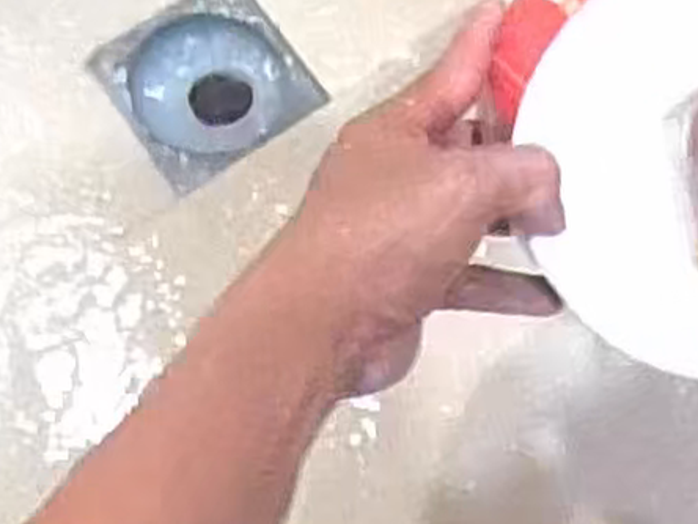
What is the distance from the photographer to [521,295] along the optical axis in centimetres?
44.2

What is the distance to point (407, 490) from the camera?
2.270ft

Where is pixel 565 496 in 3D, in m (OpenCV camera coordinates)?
(0.127, 0.137, 0.698)

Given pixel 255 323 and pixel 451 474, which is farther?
pixel 451 474

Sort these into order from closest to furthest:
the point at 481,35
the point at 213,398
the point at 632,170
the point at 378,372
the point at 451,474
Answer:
the point at 213,398
the point at 378,372
the point at 481,35
the point at 632,170
the point at 451,474

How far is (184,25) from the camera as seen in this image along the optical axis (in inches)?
31.42

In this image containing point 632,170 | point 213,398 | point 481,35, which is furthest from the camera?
point 632,170

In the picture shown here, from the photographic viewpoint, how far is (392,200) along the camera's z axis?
0.364 m

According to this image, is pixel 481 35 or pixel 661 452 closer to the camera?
pixel 481 35

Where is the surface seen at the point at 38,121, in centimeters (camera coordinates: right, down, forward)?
(-20.2, -9.1, 75.8)

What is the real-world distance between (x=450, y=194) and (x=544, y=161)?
0.042 metres

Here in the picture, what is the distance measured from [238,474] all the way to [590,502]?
0.416 m

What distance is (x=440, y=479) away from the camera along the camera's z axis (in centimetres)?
69.3

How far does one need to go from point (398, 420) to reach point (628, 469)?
0.138 meters

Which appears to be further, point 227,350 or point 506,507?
point 506,507

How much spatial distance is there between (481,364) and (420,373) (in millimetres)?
37

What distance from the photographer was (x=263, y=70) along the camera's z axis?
2.597 feet

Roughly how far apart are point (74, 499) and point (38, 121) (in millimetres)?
497

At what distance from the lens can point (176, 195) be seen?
75.7 cm

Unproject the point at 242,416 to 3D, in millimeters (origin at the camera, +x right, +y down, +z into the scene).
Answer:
(-30, 43, 331)

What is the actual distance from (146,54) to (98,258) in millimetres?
147

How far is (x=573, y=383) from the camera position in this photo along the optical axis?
2.311 ft

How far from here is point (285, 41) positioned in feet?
2.615
